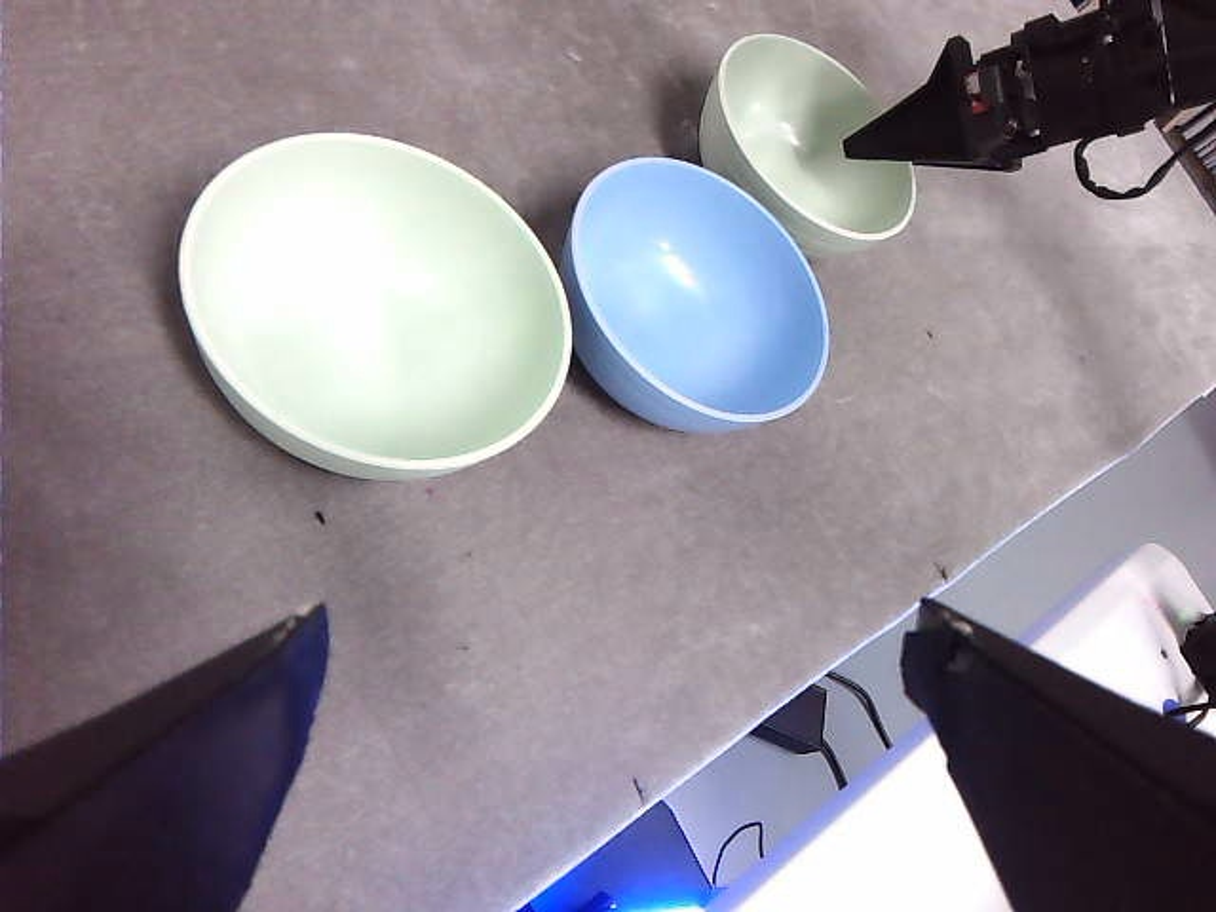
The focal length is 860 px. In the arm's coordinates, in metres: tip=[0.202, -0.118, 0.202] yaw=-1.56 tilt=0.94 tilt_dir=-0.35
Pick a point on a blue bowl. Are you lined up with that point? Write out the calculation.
Blue bowl: pixel (698, 314)
Where the gripper would land if lowered straight down: (368, 796)
Gap right in the picture ≈ 0.132 m
Gap up in the picture ≈ 0.235 m
Picture right, in the arm's axes = (cos(yaw), sin(yaw)) = (cos(-1.56), sin(-1.56)) = (0.011, -1.000)
Picture up, in the arm's axes = (-sin(yaw), cos(yaw)) = (1.000, 0.011)
Move = gap right * picture right + gap up * picture up = 0.132 * (0.011, -1.000) + 0.235 * (1.000, 0.011) = (0.236, -0.129) m
New position = tip + move = (0.202, -0.118) + (0.236, -0.129) = (0.438, -0.247) m
Length of the move = sqrt(0.236^2 + (-0.129)^2) = 0.269 m
Lined up (within 0.02 m)? 0.269 >= 0.02, so no
